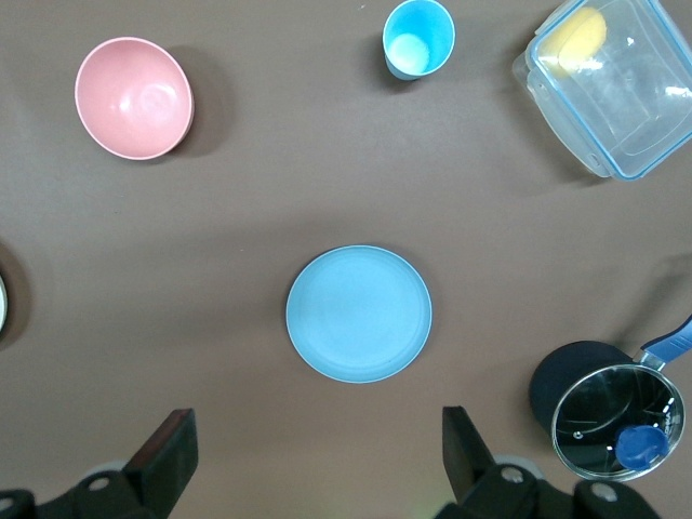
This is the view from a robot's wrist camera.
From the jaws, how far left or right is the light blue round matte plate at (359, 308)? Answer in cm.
right by 3.0 centimeters
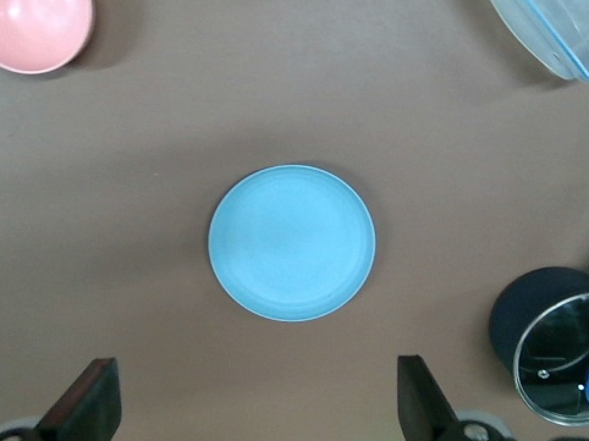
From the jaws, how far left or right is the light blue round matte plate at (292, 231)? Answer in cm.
right by 1.6 centimeters
